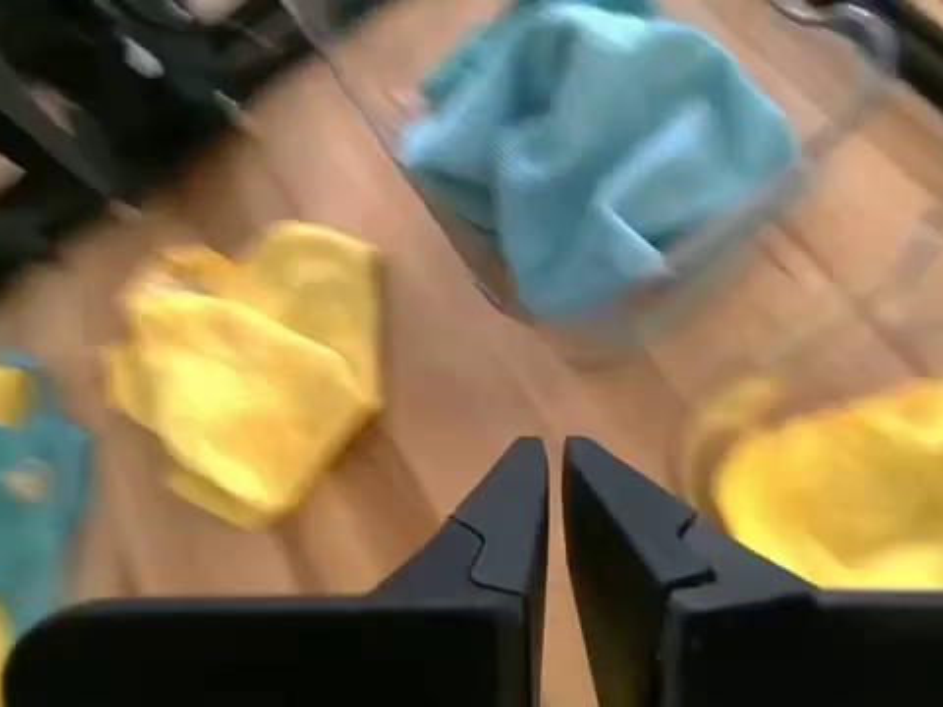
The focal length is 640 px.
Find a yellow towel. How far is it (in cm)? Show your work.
Pixel: (244, 366)
Edges: (241, 262), (246, 526)
Span in pixels = sqrt((246 - 241)**2 + (526 - 262)**2) = 264 px
Actual span ~ 15.9 cm
Distance = focal length * actual span / span in pixels = 640 * 15.9 / 264 = 38.5 cm
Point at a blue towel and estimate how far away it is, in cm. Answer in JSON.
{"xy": [598, 138], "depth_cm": 25.3}
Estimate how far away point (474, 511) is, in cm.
7.6
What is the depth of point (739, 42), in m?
0.354
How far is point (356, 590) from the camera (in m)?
0.328
